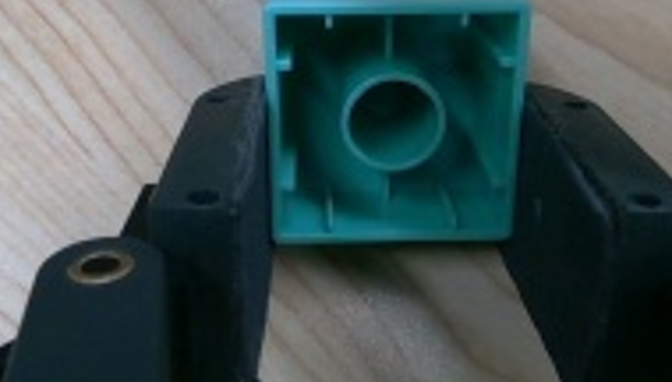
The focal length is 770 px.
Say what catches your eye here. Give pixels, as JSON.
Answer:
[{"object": "green hollow block", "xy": [397, 107]}]

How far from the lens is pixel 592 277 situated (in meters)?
0.074

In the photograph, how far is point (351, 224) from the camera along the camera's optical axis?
0.099 metres

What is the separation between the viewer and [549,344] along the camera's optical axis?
9.3cm

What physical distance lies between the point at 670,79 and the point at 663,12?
0.013 meters

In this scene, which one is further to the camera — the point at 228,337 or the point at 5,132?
the point at 5,132

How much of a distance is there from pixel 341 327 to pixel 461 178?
2.6 centimetres

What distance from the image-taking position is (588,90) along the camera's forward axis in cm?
12.0

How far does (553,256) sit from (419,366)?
3.0 cm

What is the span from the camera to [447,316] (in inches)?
4.20

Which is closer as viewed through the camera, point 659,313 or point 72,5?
point 659,313

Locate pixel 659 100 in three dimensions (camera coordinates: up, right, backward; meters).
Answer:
(0.014, 0.050, -0.119)

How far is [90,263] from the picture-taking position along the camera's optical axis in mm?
71

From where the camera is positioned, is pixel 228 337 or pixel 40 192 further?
pixel 40 192

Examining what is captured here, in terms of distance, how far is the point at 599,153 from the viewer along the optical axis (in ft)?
0.260

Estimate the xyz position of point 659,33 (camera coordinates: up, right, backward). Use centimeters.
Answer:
(2.6, 5.2, -12.3)

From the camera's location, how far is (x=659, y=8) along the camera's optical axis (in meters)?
0.125
